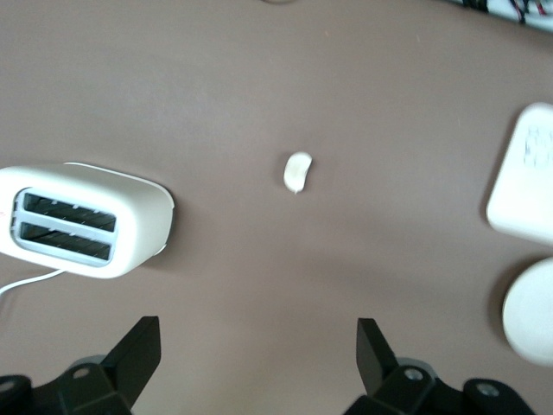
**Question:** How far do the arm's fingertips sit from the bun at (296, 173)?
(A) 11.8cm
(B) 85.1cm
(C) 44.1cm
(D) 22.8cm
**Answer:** C

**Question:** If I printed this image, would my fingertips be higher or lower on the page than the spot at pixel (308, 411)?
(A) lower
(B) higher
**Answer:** B

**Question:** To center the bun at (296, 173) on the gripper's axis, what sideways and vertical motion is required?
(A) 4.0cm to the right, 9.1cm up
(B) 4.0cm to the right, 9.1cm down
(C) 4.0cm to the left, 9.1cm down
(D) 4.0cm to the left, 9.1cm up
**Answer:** A

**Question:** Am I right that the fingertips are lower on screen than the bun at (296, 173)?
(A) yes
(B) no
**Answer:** A

